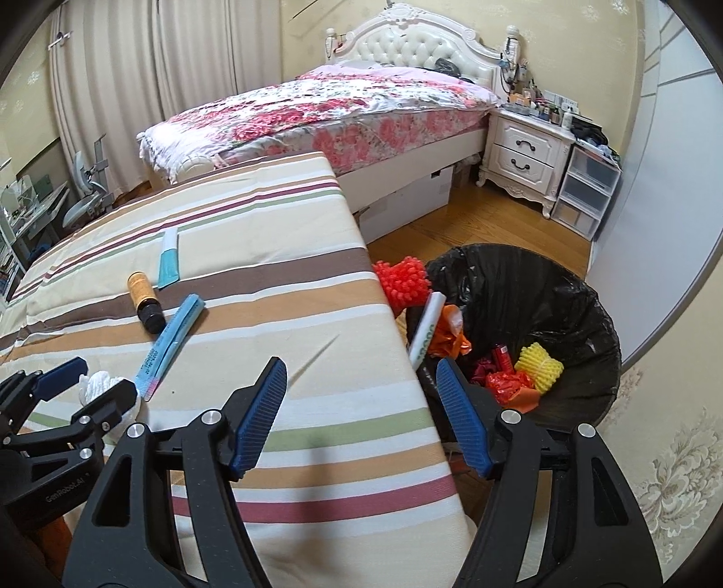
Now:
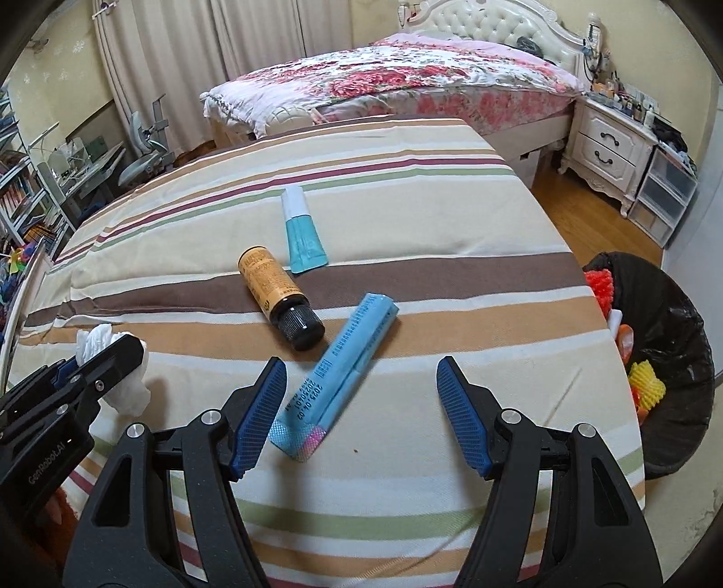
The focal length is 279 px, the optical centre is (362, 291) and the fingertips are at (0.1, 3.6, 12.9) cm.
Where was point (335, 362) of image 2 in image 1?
[165, 337]
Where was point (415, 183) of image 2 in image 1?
[250, 216]
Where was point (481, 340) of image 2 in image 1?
[255, 319]
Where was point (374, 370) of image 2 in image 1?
[188, 342]
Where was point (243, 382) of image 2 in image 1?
[124, 359]
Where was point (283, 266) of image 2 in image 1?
[153, 285]
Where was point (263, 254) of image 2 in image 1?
[139, 277]
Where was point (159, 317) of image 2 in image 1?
[85, 326]
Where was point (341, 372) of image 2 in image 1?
[167, 342]
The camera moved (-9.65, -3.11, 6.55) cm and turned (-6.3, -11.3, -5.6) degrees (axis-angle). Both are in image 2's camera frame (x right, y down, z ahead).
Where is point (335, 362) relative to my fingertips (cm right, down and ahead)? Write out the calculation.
Same point in image 1: (165, 337)
Lens distortion: too large to triangulate
Depth ≈ 12.2 cm
Right of the camera = (x - centre x) * depth / focal length = (335 - 362) * 12.2 / 279 = -1.2 cm
Down from the camera = (y - centre y) * depth / focal length = (362 - 291) * 12.2 / 279 = 3.1 cm
From the fingertips = (right, down, depth) - fingertips = (-1.2, 3.1, 12.2) - (0.1, 3.6, 12.9) = (-1.3, -0.5, -0.7) cm
Between the fingers? yes
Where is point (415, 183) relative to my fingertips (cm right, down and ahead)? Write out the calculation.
Same point in image 1: (250, 216)
Lens distortion: too large to triangulate
Depth ≈ 21.1 cm
Right of the camera ≈ 4.2 cm
Down from the camera ≈ -8.7 cm
From the fingertips = (right, down, depth) - fingertips = (4.2, -8.7, 21.1) - (0.1, 3.6, 12.9) = (4.1, -12.3, 8.2) cm
Between the fingers? no
